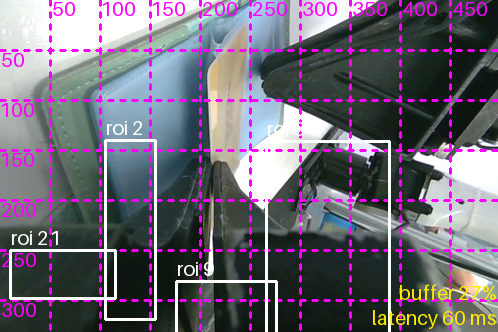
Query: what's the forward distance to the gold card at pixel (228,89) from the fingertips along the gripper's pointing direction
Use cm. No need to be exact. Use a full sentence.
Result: Along the gripper's pointing direction, the gold card at pixel (228,89) lies ahead of the fingertips by 3 cm.
